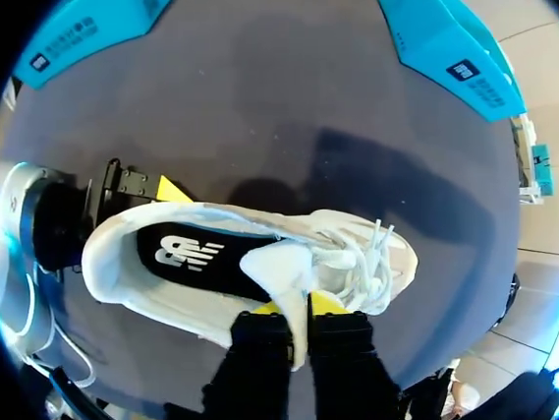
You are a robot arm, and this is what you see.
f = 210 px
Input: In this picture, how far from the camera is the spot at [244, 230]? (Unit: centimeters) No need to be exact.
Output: The camera is 16cm from the spot at [244, 230].
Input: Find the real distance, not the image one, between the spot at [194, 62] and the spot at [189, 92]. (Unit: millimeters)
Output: They're about 48mm apart.
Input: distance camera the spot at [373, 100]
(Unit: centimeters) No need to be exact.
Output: It's 23cm away.
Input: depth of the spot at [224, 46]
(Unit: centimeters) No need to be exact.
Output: 20cm or so.
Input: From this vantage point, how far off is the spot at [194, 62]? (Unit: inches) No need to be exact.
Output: Looks like 7in.
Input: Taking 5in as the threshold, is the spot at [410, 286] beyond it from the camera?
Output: Yes.
